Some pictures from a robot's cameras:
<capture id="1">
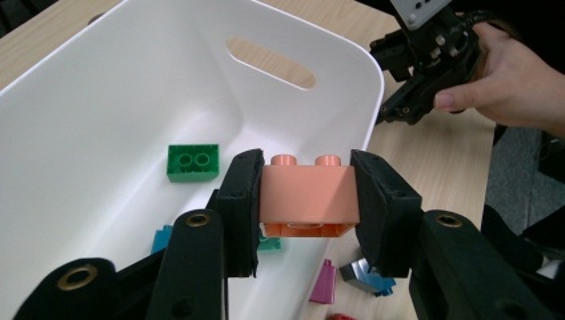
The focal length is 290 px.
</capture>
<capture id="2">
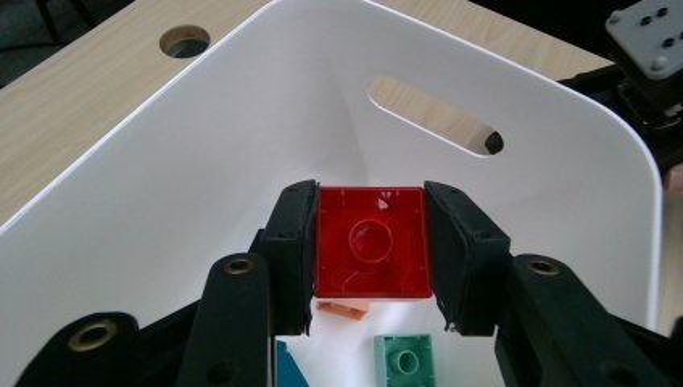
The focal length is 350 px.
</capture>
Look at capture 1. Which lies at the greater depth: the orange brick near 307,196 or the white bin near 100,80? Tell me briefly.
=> The white bin is farther.
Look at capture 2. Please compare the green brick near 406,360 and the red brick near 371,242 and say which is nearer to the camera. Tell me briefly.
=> The red brick is closest.
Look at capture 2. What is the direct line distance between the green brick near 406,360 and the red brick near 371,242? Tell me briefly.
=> 5.7 in or so.
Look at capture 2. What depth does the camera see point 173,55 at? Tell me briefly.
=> Approximately 13.8 in.
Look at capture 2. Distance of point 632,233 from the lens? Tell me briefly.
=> It's roughly 5.2 in from the lens.
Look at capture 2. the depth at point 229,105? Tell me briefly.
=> About 6.8 in from the camera.
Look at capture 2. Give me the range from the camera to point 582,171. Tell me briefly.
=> Estimated at 6.5 in.
